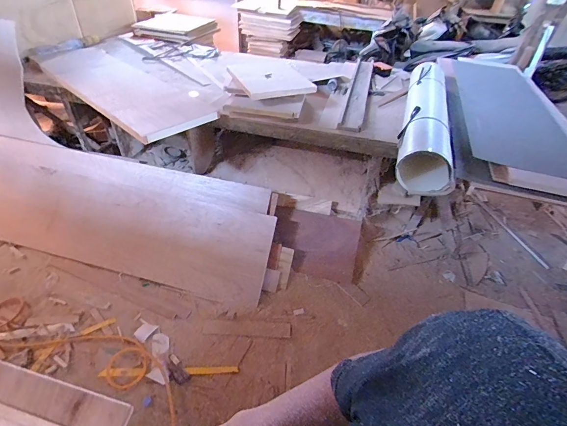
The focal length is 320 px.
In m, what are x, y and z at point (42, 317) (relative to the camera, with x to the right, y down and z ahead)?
(-1.284, 0.555, 1.680)

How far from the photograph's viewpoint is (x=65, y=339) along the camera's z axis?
62.85 inches

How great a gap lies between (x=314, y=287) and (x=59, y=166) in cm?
178.1

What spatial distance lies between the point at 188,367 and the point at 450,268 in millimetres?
1689

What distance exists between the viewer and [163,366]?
1506mm

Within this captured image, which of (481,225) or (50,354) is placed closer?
(50,354)

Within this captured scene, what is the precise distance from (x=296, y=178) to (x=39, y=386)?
1557 millimetres

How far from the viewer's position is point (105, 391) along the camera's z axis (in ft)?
4.653

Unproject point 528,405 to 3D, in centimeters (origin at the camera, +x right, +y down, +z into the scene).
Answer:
(13.8, 10.9, 17.8)

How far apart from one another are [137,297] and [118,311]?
0.112 m

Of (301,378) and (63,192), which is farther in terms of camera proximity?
(63,192)

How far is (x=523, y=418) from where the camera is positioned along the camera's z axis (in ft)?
0.579

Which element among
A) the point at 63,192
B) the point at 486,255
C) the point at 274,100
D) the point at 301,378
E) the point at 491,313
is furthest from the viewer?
the point at 486,255

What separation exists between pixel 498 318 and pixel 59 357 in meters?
1.921

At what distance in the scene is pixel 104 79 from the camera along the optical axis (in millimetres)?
2019

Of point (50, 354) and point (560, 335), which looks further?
point (560, 335)

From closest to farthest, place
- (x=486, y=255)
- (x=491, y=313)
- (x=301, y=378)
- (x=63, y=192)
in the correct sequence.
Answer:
1. (x=491, y=313)
2. (x=301, y=378)
3. (x=63, y=192)
4. (x=486, y=255)

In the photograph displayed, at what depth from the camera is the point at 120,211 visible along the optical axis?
1796 millimetres

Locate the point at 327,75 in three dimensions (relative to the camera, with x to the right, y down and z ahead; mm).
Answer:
(354, -1093, 2517)

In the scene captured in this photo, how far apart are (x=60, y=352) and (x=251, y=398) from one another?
971mm

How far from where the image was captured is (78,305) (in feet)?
5.738

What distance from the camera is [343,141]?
1730 mm

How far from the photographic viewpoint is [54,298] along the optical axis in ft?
5.764
